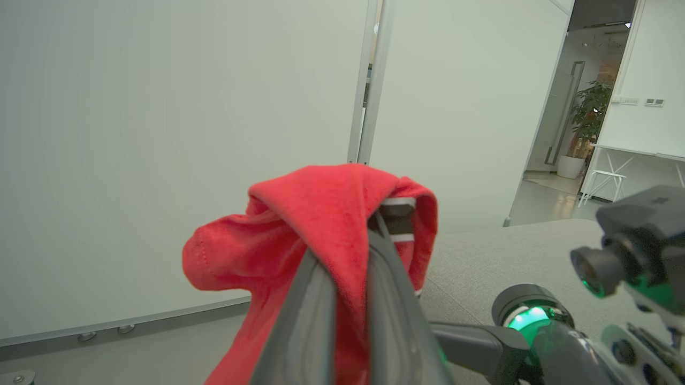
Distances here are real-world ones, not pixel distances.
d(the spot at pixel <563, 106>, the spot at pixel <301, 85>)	490.6 cm
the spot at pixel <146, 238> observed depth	60.6 cm
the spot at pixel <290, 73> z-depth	65.7 cm
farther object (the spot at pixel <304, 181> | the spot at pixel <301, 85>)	The spot at pixel <301, 85>
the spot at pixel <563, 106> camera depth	396.0 cm
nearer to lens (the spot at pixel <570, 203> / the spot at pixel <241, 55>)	The spot at pixel <241, 55>
